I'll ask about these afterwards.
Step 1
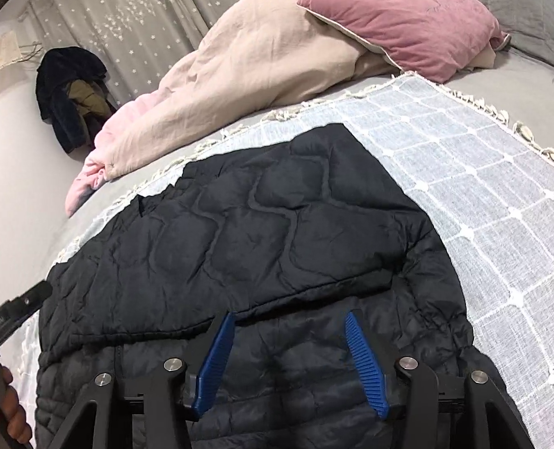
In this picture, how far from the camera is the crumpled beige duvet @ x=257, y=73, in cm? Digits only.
51.6

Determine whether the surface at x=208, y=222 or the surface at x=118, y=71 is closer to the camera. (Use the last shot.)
surface at x=208, y=222

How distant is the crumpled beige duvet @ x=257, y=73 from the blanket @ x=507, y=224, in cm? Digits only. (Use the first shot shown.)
56.4

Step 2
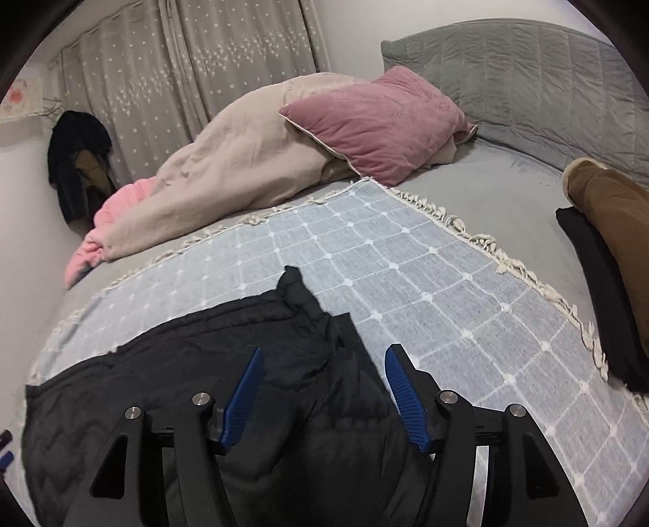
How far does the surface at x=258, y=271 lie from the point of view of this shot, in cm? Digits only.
39.4

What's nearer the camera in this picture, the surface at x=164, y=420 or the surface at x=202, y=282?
surface at x=164, y=420

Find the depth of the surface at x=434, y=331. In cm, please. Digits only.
24.3

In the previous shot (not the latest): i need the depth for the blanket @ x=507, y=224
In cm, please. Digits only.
15.7

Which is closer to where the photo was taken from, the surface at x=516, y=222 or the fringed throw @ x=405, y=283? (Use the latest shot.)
fringed throw @ x=405, y=283

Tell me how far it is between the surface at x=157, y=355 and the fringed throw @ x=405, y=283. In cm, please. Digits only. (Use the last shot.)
32.1

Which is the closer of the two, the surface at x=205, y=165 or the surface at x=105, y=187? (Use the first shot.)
surface at x=205, y=165

